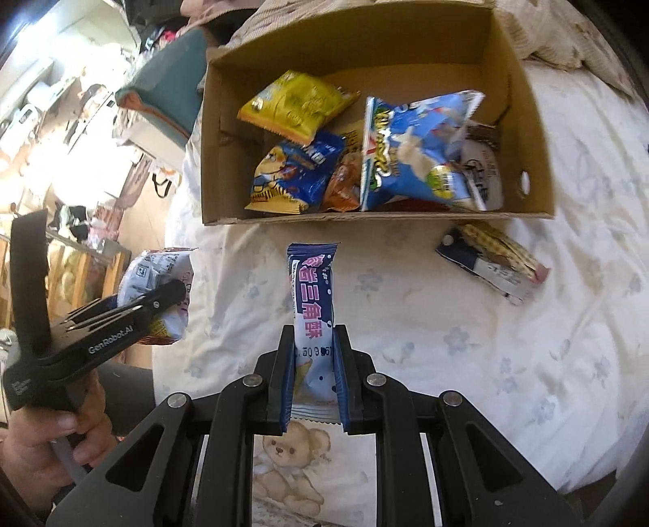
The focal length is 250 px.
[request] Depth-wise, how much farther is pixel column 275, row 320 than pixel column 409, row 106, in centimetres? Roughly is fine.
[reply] About 11 centimetres.
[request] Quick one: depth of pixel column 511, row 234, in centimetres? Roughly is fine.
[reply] About 17 centimetres.
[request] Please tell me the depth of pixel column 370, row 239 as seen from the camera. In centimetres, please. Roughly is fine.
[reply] About 23 centimetres.
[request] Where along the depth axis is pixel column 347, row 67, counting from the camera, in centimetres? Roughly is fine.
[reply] About 21 centimetres.
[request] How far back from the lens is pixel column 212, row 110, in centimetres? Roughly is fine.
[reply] About 20 centimetres.
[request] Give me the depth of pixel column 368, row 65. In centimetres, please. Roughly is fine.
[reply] About 21 centimetres.
